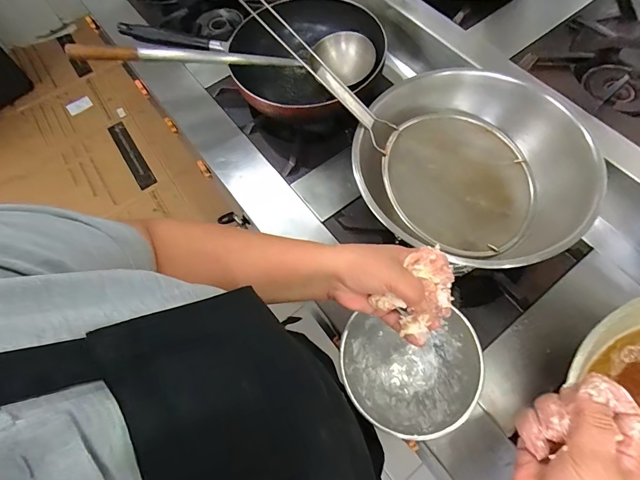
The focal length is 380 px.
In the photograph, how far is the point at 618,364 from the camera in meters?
0.440

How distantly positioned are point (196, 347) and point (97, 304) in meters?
0.059

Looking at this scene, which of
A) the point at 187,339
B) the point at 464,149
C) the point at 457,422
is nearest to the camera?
the point at 187,339

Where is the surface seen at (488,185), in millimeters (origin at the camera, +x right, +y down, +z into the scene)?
(270, -87, 585)

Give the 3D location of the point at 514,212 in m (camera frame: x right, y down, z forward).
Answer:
(0.304, -0.044, 0.570)

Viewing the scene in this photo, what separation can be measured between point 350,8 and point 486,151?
376mm

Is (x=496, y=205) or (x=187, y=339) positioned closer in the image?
(x=187, y=339)

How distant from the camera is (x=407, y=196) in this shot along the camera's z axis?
56.4 centimetres

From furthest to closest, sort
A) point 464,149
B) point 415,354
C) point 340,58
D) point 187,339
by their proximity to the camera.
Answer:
point 340,58 > point 464,149 > point 415,354 > point 187,339

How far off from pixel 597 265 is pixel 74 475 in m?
0.709

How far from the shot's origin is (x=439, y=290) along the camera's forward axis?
1.236 feet

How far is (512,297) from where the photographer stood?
0.543 m

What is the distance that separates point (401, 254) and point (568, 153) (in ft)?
0.917

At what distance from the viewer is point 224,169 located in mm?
720

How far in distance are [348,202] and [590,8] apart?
0.551 metres

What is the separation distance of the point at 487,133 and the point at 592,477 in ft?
1.657

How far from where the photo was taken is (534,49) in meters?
0.590

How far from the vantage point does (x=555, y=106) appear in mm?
466

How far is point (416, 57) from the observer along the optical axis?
2.608 feet

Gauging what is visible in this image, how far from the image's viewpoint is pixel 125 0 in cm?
93.9

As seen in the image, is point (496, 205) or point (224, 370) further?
point (496, 205)

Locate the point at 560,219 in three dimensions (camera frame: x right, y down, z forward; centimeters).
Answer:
(32.1, -2.8, 48.6)

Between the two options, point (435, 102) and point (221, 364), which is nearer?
point (221, 364)
